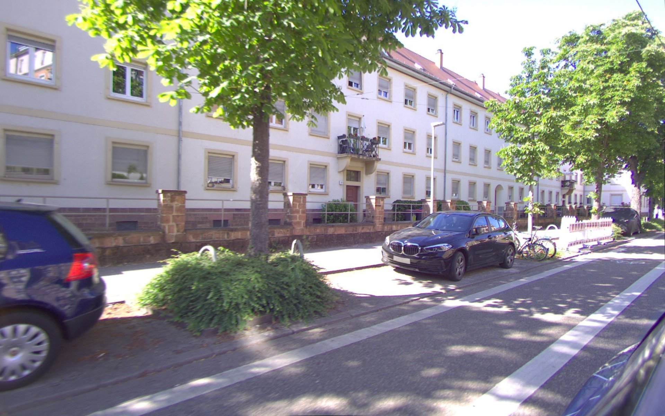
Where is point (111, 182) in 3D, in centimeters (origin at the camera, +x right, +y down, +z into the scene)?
(-779, -73, 1236)

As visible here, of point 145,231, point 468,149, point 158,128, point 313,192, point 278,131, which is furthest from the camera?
point 468,149

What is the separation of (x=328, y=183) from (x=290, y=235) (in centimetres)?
909

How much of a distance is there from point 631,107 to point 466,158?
12.9 m

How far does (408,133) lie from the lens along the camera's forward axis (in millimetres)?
23830

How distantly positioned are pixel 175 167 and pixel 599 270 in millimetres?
14229

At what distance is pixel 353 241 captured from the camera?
11.8m

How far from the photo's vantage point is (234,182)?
50.8 ft

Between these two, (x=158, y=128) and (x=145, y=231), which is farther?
(x=158, y=128)

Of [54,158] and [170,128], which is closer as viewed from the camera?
[54,158]

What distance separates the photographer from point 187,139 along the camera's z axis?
14132 millimetres

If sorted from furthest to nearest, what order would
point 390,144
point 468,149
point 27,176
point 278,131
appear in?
point 468,149 → point 390,144 → point 278,131 → point 27,176

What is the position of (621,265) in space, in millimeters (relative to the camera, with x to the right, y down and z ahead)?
(8005, 1602, 9387)

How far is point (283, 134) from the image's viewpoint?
56.1 feet

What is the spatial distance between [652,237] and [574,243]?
9.80 metres

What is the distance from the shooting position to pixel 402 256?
7428mm

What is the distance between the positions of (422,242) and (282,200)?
4.64 m

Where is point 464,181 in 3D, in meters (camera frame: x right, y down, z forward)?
(11.31, -1.82, 28.47)

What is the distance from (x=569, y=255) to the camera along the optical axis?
1139cm

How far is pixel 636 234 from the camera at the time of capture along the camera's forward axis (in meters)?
20.3

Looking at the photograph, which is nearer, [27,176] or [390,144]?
[27,176]

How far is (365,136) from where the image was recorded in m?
19.5

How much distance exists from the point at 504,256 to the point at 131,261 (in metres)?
8.95
